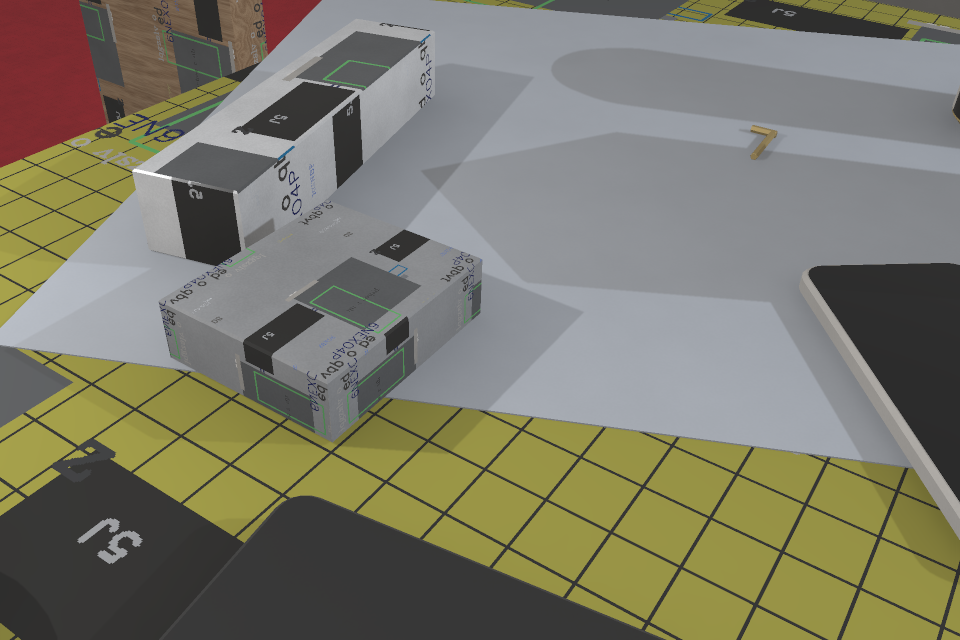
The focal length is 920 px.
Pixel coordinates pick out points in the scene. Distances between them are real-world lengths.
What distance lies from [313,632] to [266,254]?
0.147 metres

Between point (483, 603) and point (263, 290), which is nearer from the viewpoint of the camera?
point (483, 603)

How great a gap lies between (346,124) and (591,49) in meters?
0.221

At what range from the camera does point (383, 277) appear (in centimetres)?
31.2

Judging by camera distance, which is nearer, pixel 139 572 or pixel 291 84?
pixel 139 572

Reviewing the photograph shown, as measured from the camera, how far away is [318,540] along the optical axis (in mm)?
238

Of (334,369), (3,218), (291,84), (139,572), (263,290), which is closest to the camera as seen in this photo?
(139,572)

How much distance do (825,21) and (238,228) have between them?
46.3 cm

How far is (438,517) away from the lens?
0.261 m

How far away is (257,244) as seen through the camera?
0.326m

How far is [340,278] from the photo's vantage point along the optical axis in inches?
12.23

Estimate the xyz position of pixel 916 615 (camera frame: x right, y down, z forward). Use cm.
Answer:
(11.4, 7.7, 23.9)

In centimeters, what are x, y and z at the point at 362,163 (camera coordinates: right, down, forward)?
(-5.5, -7.4, 43.0)

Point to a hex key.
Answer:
(766, 140)

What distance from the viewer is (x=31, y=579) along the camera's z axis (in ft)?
0.786

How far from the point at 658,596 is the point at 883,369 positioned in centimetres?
12.4

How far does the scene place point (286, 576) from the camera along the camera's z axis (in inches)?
8.99

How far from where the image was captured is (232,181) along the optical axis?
1.114ft
